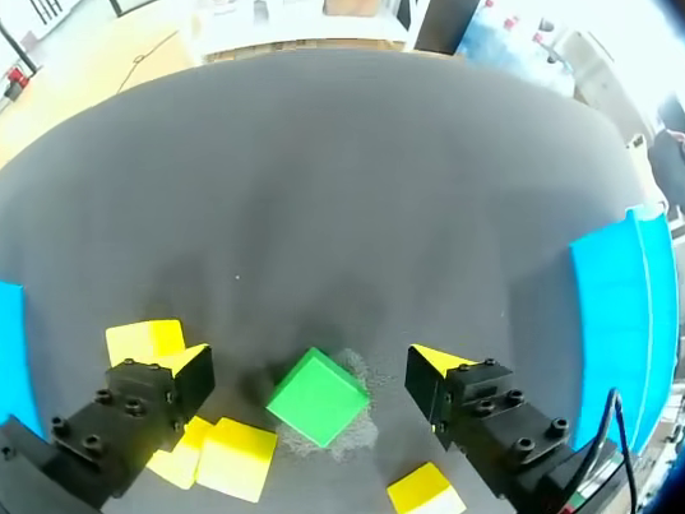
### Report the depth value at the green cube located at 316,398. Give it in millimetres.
Approximately 95 mm.

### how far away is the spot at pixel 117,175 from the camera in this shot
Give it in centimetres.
Approximately 12.9 cm.

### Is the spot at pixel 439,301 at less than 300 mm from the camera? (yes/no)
Yes.

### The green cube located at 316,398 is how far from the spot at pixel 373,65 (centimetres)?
Approximately 21.7 cm.

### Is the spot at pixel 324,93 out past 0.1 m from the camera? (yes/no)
Yes.

